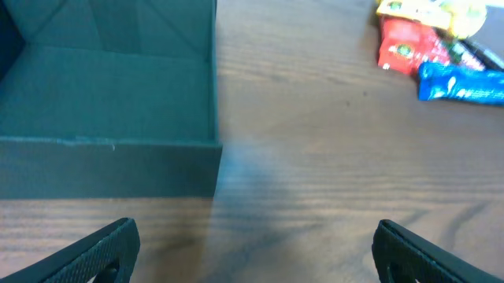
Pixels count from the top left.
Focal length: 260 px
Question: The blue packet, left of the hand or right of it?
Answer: right

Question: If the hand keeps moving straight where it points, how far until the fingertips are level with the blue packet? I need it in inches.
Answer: about 10.9 inches

